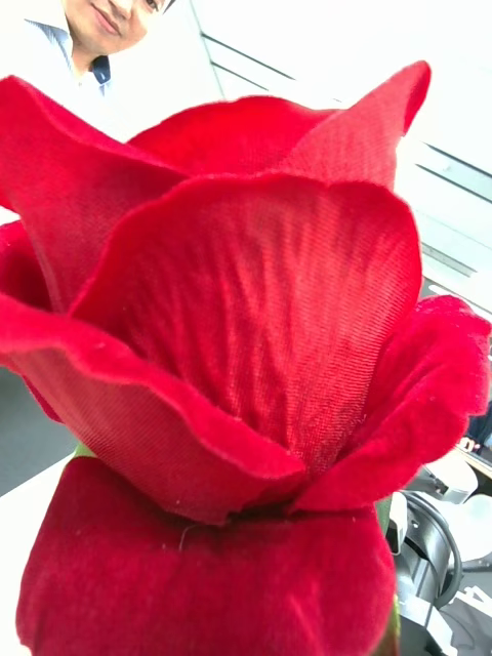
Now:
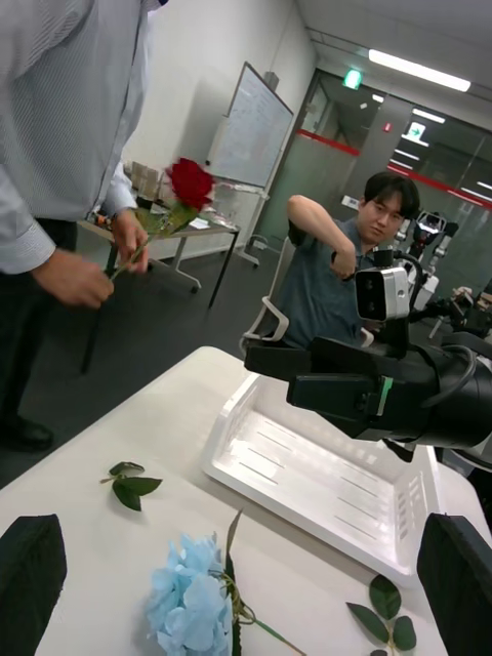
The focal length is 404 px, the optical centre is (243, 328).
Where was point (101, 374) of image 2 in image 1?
out of view
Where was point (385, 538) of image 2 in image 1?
out of view
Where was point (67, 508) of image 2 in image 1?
out of view
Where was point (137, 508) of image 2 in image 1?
out of view
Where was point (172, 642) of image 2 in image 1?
out of view
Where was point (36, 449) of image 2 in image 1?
out of view
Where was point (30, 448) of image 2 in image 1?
out of view
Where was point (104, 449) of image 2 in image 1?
out of view
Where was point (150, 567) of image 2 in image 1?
out of view
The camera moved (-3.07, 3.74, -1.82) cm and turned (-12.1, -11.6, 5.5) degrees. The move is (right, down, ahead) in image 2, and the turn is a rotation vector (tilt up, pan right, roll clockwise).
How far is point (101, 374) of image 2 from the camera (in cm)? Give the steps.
Match in image 1: out of view, so can't triangulate
Estimated depth ≈ 209.6 cm
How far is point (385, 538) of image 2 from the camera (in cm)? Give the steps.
Match in image 1: out of view, so can't triangulate
Estimated depth ≈ 65.1 cm
